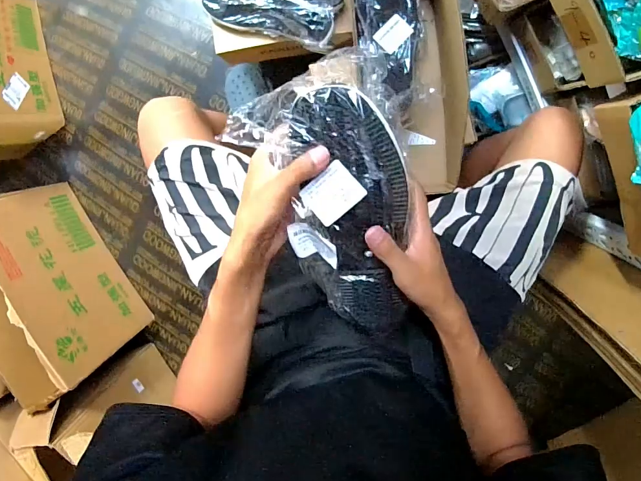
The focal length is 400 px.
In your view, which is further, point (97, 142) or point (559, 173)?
point (97, 142)

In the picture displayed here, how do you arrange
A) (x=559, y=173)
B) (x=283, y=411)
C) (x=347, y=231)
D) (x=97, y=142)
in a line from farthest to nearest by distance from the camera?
(x=97, y=142) > (x=559, y=173) > (x=283, y=411) > (x=347, y=231)

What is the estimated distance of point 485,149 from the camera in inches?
25.74

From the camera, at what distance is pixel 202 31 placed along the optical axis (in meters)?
0.981

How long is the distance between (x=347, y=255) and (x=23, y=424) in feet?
3.570

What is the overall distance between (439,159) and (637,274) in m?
0.416

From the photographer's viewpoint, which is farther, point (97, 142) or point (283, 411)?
point (97, 142)

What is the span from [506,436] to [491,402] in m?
0.053

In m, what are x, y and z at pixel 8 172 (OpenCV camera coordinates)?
(-1.192, -0.247, 1.169)

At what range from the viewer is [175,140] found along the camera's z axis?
1.716 feet

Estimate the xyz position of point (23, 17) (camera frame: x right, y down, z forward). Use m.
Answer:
(-1.056, -0.787, 0.959)

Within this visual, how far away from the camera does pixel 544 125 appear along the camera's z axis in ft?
1.677

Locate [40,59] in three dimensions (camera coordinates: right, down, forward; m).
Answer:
(-0.941, -0.602, 0.998)

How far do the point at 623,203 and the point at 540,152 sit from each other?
0.482 feet

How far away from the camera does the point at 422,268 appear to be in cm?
36.8

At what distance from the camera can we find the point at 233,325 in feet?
1.304

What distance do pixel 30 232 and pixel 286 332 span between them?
33.42 inches

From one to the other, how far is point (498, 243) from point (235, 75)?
78.4 cm

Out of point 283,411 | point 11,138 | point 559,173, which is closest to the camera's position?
point 283,411

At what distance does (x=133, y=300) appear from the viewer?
1.157 m

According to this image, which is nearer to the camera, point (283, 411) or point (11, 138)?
point (283, 411)

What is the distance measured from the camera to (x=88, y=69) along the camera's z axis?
1035mm

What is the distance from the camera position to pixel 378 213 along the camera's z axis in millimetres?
359
